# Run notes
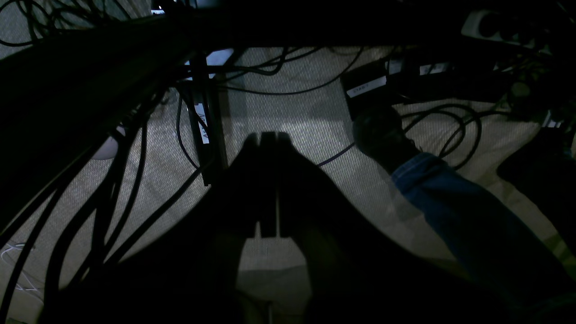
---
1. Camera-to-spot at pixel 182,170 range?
Its depth is about 27.9 inches.
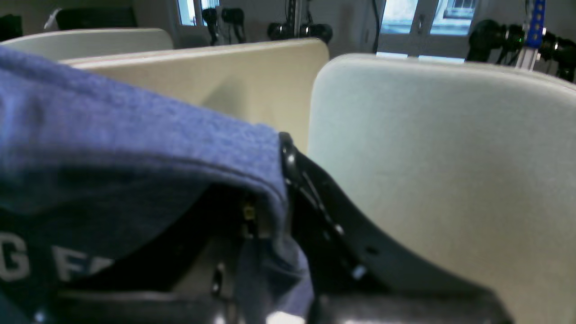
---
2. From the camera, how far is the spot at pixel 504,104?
I'd estimate 10.9 inches.
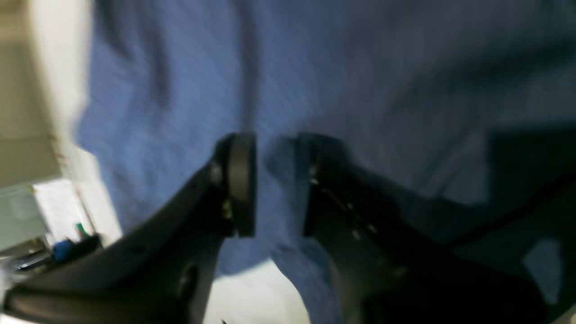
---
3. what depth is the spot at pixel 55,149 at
The depth is 19.3 inches.
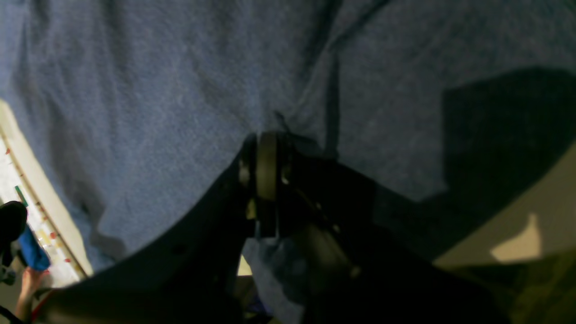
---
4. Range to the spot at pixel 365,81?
The depth is 3.9 inches.
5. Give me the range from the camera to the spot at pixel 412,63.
The depth is 3.5 inches.
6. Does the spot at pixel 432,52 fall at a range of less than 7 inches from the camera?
Yes
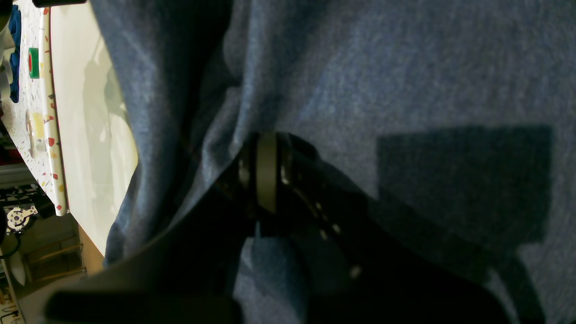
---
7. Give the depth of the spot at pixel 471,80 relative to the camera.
Roughly 2.8 inches.
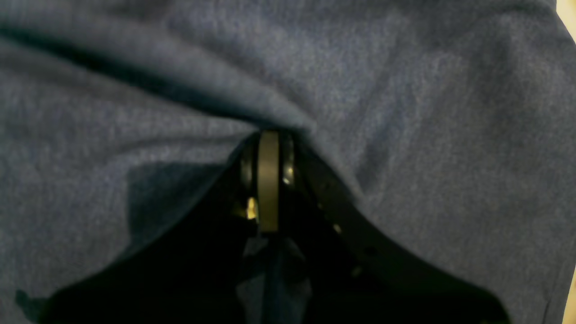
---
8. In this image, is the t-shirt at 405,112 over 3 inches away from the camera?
Yes
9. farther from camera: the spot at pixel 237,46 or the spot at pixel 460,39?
The more distant is the spot at pixel 460,39.
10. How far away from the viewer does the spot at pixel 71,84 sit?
About 3.5 inches from the camera.
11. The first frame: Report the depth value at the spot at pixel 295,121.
Maybe 26.7 inches.
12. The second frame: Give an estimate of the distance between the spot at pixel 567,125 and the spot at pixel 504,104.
2.4 inches
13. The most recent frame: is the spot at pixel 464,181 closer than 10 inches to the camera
Yes
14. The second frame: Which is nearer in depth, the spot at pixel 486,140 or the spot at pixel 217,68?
That would be the spot at pixel 486,140.
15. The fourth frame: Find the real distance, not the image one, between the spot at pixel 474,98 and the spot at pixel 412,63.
0.9 inches
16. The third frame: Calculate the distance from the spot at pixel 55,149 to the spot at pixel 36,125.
Around 2.1 inches.
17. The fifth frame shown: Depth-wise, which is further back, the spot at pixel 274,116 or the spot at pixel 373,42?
The spot at pixel 274,116 sits farther back.
